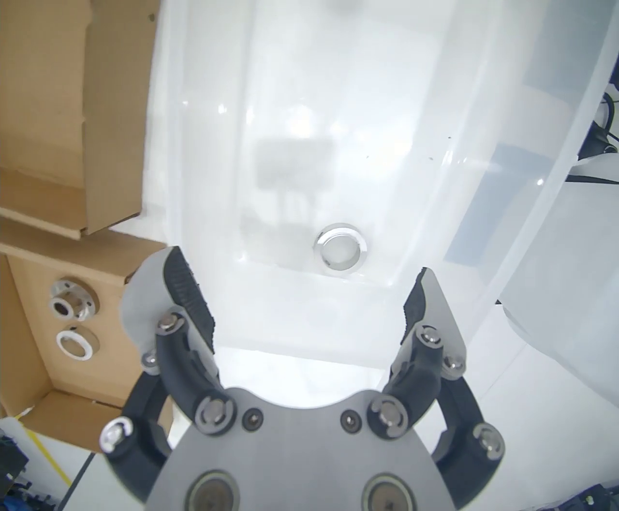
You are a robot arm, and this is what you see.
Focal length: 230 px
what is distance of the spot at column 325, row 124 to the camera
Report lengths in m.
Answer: 0.182 metres.
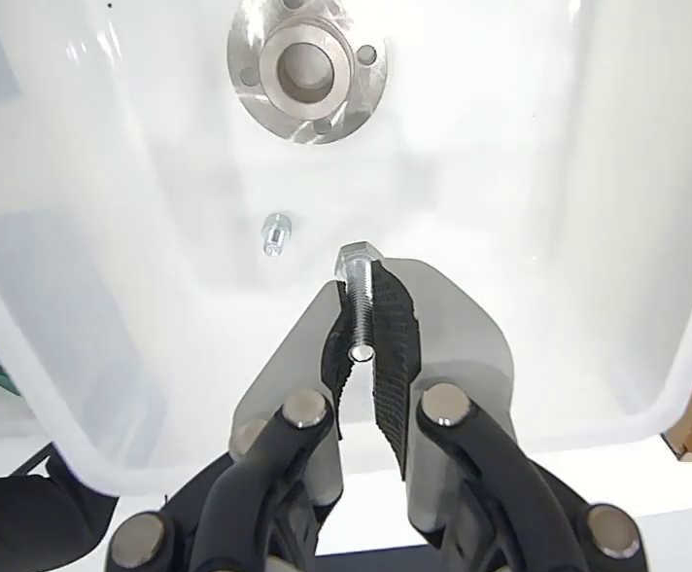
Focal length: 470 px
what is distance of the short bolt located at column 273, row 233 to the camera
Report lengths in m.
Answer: 0.203 metres.
